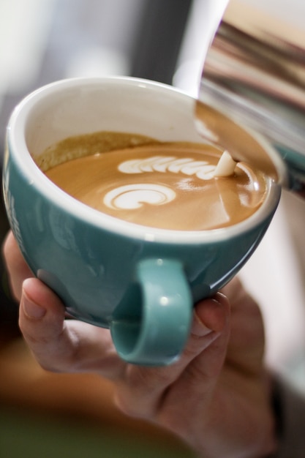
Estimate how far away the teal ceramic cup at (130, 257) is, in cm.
39.6
